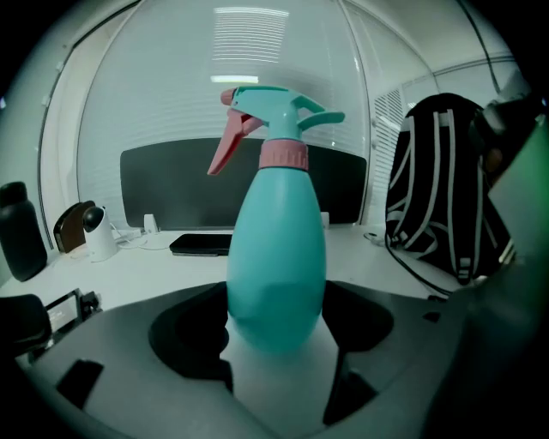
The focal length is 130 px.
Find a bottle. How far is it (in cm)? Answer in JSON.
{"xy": [276, 258], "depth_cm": 5.4}
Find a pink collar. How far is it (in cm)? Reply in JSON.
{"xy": [283, 155], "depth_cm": 6.0}
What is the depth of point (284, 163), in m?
0.060
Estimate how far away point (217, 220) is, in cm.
34.4
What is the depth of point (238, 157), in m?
0.301
